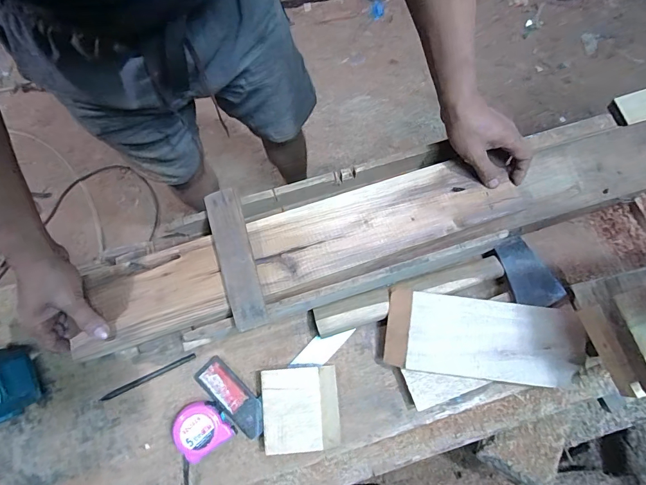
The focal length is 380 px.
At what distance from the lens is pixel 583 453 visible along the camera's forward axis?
0.944 metres

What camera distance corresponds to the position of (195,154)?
789 mm

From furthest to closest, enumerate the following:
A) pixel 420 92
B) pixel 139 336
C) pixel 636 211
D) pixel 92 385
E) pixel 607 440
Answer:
pixel 420 92, pixel 607 440, pixel 636 211, pixel 92 385, pixel 139 336

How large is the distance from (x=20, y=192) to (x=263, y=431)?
41.2cm

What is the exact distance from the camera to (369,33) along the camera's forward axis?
153.3 centimetres

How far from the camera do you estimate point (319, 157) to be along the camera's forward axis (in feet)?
4.419

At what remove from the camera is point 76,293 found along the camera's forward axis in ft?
1.533

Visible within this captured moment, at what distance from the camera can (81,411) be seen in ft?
1.790

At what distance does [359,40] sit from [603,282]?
131.0 cm

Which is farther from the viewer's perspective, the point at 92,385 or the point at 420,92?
the point at 420,92

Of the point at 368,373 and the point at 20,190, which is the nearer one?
the point at 20,190

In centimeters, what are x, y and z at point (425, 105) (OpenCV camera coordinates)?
(38.4, -50.9, 142.5)

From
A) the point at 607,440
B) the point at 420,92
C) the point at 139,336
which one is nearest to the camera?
the point at 139,336

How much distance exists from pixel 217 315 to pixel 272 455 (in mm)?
202

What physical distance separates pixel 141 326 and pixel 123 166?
1.071 m

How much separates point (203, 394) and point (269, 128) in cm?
50.7

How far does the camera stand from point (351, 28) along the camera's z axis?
1.500 m

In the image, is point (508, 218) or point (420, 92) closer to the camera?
point (508, 218)

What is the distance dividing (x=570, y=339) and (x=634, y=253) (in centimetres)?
21.8

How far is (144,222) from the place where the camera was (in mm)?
1309

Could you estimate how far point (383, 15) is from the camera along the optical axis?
5.086ft

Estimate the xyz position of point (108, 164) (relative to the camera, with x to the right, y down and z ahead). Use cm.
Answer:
(-76.1, -27.6, 138.2)

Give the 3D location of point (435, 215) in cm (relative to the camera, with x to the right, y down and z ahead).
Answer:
(15.5, -3.8, 52.6)
